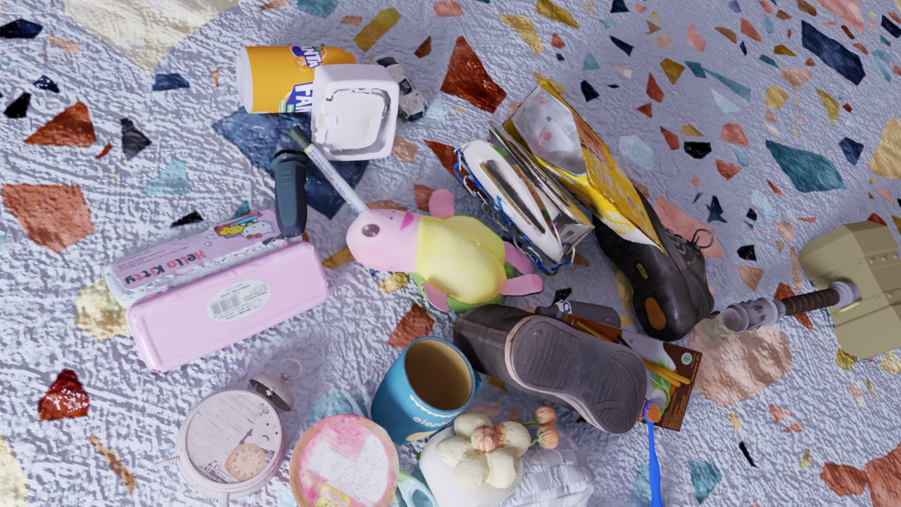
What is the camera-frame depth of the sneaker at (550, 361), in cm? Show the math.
Opposite edges: (459, 316), (644, 404)
True size across the view ≈ 22.3 cm
Size in the image = √((644 − 459)² + (404 − 316)²) = 205 px
Focal length ≈ 650 px
Depth = focal length × true size ÷ size in the image = 650 × 22.3 ÷ 205 = 70.7 cm
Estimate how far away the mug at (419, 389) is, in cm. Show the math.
Opposite edges: (385, 430), (463, 352)
True size across the view ≈ 11.4 cm
Size in the image = √((463 − 385)² + (430 − 352)²) = 110 px
Depth = focal length × true size ÷ size in the image = 650 × 11.4 ÷ 110 = 67.4 cm
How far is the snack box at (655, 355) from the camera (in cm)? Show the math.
Opposite edges: (556, 315), (701, 358)
True size across the view ≈ 18.4 cm
Size in the image = √((701 − 556)² + (358 − 315)²) = 151 px
Depth = focal length × true size ÷ size in the image = 650 × 18.4 ÷ 151 = 79.2 cm
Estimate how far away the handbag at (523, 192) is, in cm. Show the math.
Opposite edges: (458, 147), (573, 262)
True size across the view ≈ 19.5 cm
Size in the image = √((573 − 458)² + (262 − 147)²) = 163 px
Depth = focal length × true size ÷ size in the image = 650 × 19.5 ÷ 163 = 77.8 cm
